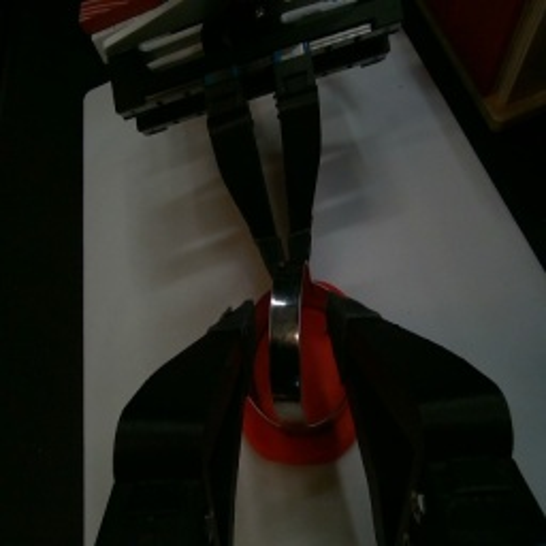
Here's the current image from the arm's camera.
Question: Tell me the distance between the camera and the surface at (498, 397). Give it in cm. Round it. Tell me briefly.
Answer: It's roughly 7 cm from the lens.

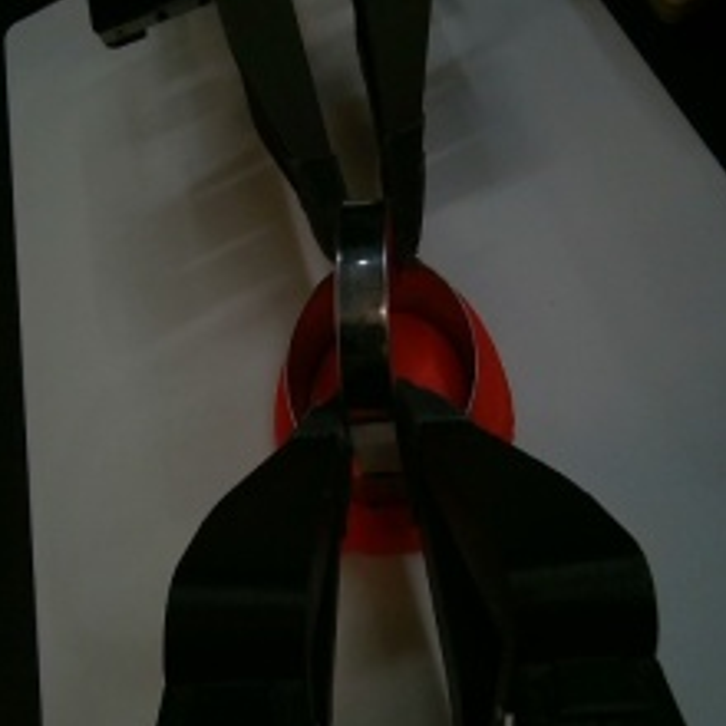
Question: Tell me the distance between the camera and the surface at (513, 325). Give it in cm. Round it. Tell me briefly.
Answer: It's roughly 17 cm from the lens.

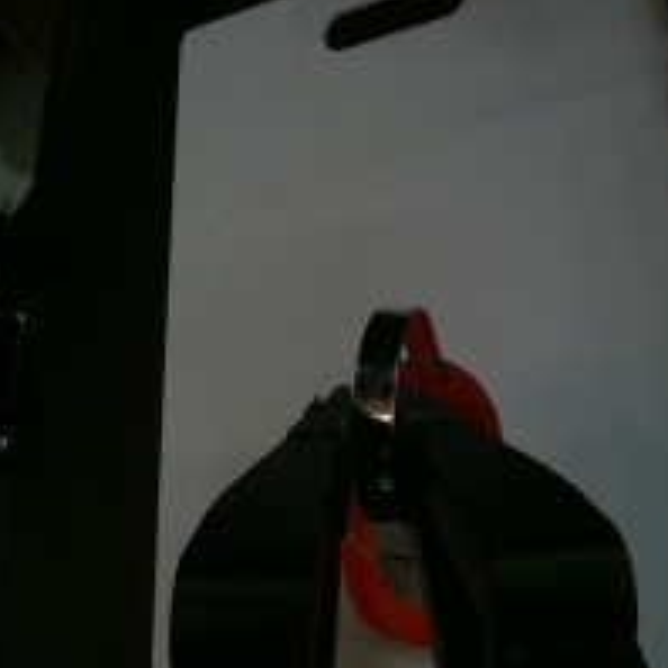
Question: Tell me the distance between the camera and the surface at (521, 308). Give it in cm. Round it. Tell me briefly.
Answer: It's roughly 23 cm from the lens.

